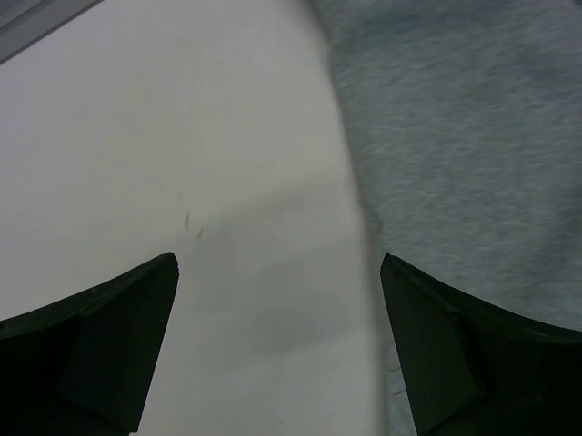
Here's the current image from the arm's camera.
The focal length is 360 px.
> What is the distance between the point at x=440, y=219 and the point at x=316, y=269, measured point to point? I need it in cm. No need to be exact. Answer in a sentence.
A string stretched from the point at x=440, y=219 to the point at x=316, y=269 would measure 10cm.
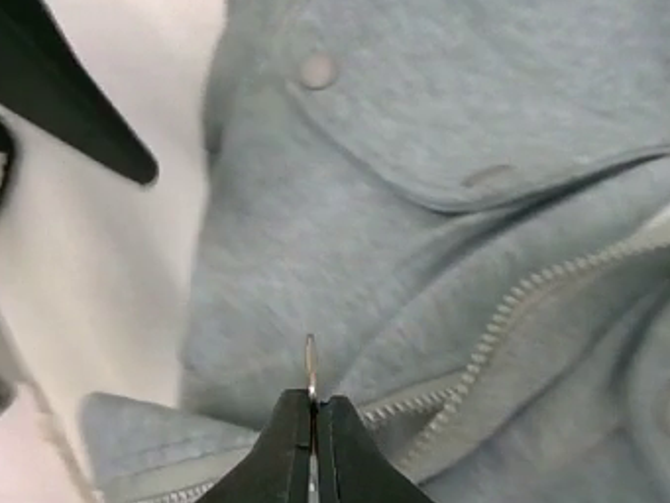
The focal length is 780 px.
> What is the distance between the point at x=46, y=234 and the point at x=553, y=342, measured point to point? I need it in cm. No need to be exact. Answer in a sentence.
A string stretched from the point at x=46, y=234 to the point at x=553, y=342 would measure 34cm.
